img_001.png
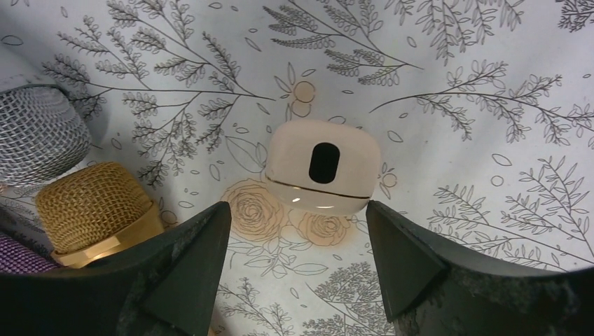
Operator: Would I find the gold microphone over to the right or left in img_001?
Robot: Left.
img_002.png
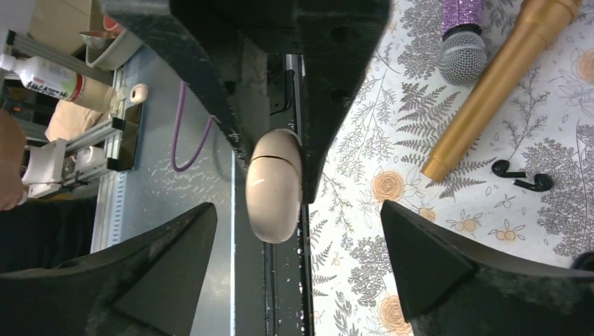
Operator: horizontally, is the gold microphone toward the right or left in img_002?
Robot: Right.
